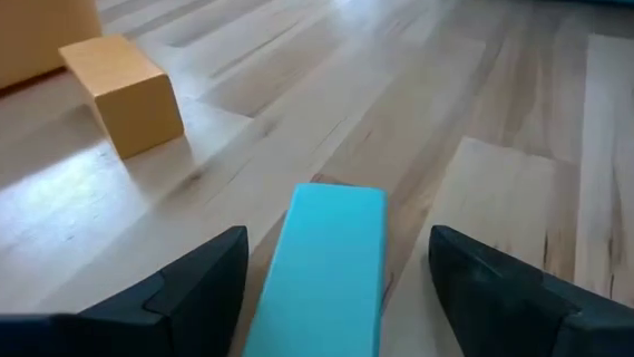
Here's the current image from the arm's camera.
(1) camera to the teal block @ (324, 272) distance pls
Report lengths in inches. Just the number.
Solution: 3.6
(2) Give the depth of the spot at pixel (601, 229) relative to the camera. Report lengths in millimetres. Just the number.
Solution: 115
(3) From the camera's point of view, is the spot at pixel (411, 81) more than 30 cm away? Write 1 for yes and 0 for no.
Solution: 0
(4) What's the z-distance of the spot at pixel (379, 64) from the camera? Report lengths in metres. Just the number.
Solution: 0.198
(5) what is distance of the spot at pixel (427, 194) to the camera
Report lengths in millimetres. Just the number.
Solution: 128
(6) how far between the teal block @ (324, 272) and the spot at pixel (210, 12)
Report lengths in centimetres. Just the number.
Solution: 24.0
